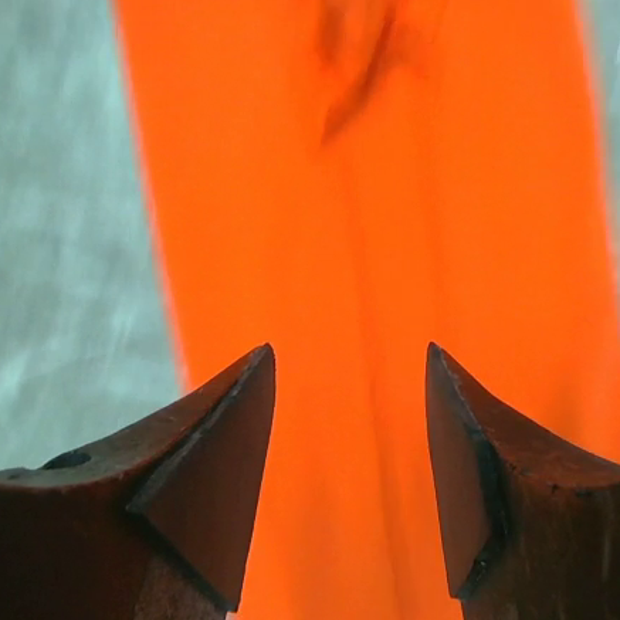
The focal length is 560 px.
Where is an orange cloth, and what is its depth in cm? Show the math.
Position in the image: (371, 141)
Edges: (172, 310), (607, 244)
Span in the image = √((607 - 172)² + (310 - 244)²) = 440 px
True span ≈ 22.9 cm
Distance = focal length × true span / span in the image = 560 × 22.9 / 440 = 29.1 cm
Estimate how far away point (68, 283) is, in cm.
29.7
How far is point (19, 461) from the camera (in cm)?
30.9
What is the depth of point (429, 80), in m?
0.277
